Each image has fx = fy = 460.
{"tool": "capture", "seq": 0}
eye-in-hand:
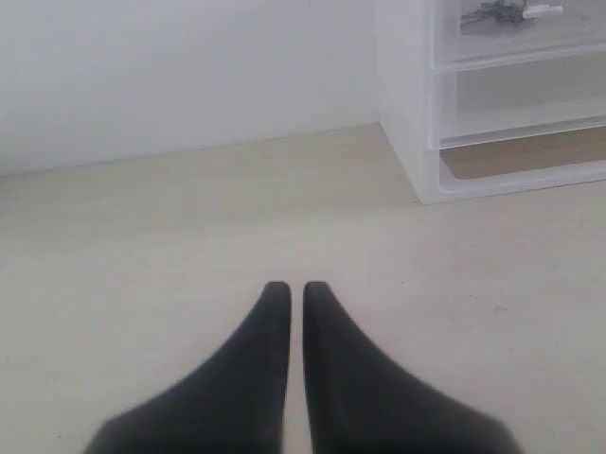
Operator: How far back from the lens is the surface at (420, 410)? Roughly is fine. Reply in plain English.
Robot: In camera coordinates, the surface at (420, 410) has a depth of 61 millimeters.
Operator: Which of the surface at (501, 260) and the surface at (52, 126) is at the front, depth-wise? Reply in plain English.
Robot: Out of the surface at (501, 260) and the surface at (52, 126), closest to the camera is the surface at (501, 260).
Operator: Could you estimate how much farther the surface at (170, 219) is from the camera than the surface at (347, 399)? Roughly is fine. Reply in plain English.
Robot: Along the optical axis, the surface at (170, 219) is offset behind the surface at (347, 399) by 465 millimeters.
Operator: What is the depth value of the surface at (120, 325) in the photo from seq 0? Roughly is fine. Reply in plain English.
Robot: Along the camera's viewing axis, the surface at (120, 325) in the photo from seq 0 is 396 millimeters out.
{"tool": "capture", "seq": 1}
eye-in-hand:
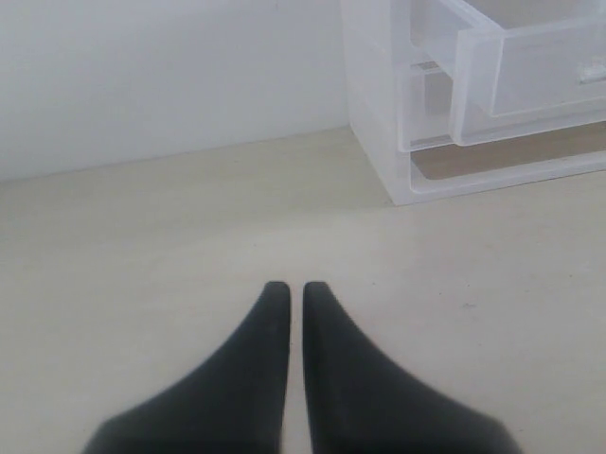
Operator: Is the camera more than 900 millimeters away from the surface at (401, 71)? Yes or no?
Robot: no
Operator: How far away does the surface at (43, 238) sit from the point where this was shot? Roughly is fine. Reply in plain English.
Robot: The scene depth at the surface at (43, 238) is 532 millimeters.
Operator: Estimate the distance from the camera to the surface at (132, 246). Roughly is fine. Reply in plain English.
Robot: From where the picture was taken, the surface at (132, 246) is about 495 millimeters away.
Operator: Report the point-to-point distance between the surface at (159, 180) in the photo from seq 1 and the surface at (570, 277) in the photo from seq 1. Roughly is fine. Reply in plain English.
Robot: The actual distance between the surface at (159, 180) in the photo from seq 1 and the surface at (570, 277) in the photo from seq 1 is close to 479 millimeters.
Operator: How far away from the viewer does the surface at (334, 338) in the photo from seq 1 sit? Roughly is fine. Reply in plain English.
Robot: Measured from the camera, the surface at (334, 338) in the photo from seq 1 is 87 millimeters away.
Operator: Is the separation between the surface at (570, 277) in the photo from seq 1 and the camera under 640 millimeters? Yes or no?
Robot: yes
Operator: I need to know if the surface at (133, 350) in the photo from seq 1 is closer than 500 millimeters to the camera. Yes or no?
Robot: yes
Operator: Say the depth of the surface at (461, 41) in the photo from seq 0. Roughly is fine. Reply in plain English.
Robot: The z-distance from the camera to the surface at (461, 41) in the photo from seq 0 is 412 millimeters.
